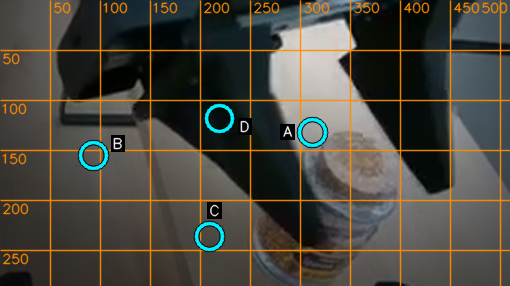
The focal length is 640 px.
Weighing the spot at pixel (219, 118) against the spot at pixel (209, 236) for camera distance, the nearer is the spot at pixel (219, 118).
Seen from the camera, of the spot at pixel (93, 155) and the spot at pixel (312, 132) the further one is the spot at pixel (93, 155).
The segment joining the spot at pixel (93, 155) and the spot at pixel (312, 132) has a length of 198 millimetres.
